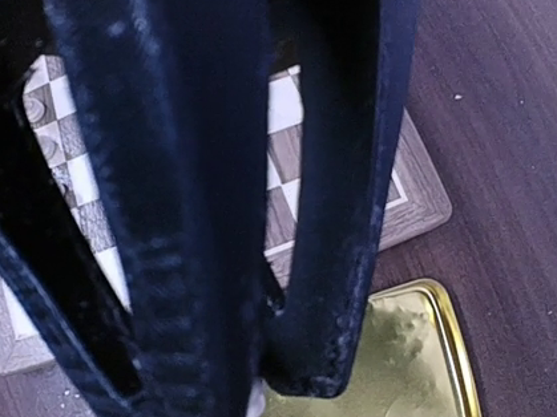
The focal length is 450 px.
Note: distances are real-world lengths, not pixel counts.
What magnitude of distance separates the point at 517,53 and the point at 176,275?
35.4 centimetres

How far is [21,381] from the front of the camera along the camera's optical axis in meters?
0.245

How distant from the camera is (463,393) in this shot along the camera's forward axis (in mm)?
247

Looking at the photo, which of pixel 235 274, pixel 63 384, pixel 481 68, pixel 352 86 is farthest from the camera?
pixel 481 68

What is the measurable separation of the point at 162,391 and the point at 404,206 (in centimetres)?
21.7

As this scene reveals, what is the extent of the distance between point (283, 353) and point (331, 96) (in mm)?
42

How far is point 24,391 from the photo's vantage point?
0.798 feet

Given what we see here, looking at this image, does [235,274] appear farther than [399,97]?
No

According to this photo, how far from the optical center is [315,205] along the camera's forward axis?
2.73 inches

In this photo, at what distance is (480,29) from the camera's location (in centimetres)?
30.7

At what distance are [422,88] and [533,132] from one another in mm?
90

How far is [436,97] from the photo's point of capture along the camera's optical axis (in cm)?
29.3

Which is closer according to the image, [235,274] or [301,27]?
[235,274]

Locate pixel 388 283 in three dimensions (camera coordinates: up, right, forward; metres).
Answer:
(-0.045, 0.067, 0.265)

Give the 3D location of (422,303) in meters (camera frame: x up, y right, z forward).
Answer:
(-0.057, 0.087, 0.259)

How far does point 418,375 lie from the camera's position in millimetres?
250

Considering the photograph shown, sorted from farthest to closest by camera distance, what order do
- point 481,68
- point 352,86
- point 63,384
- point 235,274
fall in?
point 481,68
point 63,384
point 352,86
point 235,274

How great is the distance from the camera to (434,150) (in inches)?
11.18

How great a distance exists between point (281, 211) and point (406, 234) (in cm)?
7.0

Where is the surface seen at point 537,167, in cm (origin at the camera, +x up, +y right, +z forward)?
(2.7, 18.4, 28.3)

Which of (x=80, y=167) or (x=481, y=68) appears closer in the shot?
(x=80, y=167)

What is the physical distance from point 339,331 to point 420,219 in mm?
188

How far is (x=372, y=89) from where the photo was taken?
63mm
